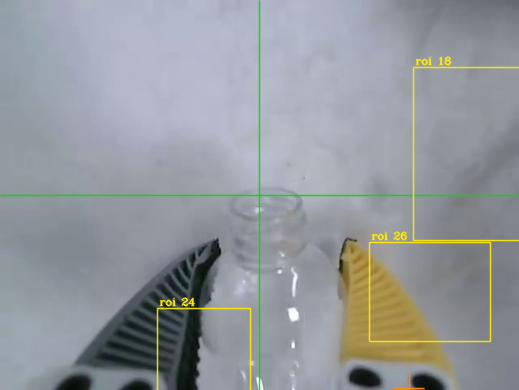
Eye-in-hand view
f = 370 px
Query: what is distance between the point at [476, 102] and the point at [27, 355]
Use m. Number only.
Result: 0.21
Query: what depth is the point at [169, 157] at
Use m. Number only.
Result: 0.14
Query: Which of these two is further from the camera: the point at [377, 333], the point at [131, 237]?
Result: point at [131, 237]
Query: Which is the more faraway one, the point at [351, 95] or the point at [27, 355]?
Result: point at [27, 355]
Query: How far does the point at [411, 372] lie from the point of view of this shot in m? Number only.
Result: 0.09
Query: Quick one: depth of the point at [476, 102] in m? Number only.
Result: 0.13
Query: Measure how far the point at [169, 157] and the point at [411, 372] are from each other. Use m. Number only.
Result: 0.10
